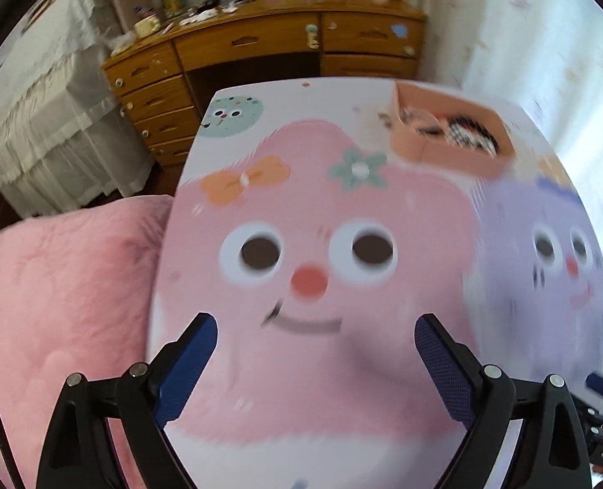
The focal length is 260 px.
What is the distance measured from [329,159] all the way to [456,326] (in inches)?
9.34

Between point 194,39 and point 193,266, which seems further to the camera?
point 194,39

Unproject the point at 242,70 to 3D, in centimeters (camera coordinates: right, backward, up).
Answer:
(-22.7, -79.3, 65.0)

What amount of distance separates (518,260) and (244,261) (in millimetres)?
312

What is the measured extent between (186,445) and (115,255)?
0.405 meters

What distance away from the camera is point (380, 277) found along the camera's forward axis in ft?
0.776

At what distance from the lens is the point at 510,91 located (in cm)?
38.3

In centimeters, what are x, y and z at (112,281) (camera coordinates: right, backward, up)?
(-37.8, -41.3, -7.2)

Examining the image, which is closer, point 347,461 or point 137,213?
point 347,461

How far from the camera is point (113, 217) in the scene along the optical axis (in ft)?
1.518

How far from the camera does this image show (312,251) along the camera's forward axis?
0.836 feet

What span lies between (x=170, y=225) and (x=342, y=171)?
0.706ft

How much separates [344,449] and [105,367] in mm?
442

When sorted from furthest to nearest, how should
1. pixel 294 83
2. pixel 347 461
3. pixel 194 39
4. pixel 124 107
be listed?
1. pixel 124 107
2. pixel 194 39
3. pixel 294 83
4. pixel 347 461

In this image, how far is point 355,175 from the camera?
29.2 centimetres

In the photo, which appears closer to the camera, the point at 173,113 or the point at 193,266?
the point at 193,266

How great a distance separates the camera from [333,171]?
0.297 meters

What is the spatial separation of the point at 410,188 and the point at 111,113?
1.216 m

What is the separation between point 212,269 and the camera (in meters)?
0.255

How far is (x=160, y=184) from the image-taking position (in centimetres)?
115.8

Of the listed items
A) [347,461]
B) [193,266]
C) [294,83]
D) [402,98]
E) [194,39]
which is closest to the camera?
[347,461]

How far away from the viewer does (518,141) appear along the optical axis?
12.29 inches

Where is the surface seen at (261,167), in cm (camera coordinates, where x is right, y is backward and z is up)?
(-5.0, -31.0, 9.6)
